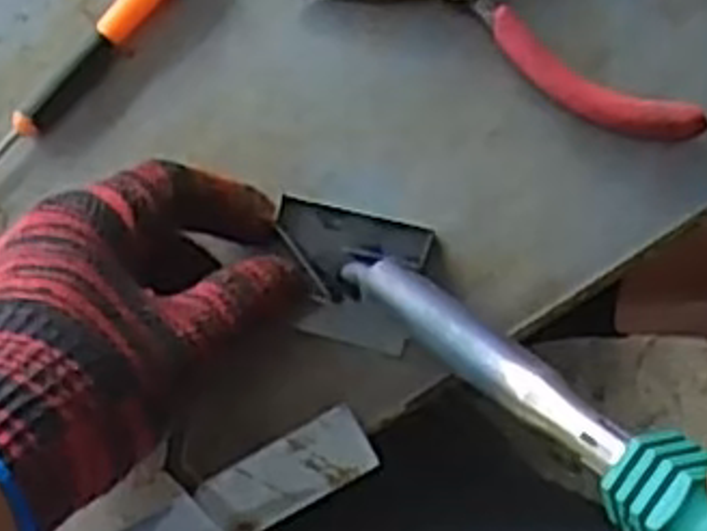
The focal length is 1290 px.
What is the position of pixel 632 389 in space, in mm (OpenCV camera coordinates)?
(257, 115, 1214)

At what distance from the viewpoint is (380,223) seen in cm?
46.8

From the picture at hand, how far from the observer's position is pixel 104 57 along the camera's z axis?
479 mm

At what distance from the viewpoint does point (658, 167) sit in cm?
45.9

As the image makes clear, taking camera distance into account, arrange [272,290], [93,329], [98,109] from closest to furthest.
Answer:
[93,329], [272,290], [98,109]

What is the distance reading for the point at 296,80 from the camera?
1.557ft

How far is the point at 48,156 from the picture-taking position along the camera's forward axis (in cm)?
48.2

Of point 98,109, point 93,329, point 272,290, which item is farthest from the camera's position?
point 98,109

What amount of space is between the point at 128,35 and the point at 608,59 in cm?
17.4

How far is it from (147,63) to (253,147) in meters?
0.052

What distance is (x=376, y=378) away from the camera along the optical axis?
468mm

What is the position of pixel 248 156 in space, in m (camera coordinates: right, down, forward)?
(-0.039, -0.040, 0.474)

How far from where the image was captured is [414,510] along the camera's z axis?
0.517 meters

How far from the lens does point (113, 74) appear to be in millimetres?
480

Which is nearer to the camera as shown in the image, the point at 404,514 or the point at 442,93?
the point at 442,93

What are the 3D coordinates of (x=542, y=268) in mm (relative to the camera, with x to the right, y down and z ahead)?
(66, 1, 460)

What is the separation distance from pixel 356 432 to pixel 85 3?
19.0 cm

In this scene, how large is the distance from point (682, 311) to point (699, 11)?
285 mm

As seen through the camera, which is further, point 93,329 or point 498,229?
point 498,229

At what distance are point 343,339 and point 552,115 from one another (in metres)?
0.109

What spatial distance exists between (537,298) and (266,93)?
12.4 cm

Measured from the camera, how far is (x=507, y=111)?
1.519ft

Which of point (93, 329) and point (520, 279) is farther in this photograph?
point (520, 279)
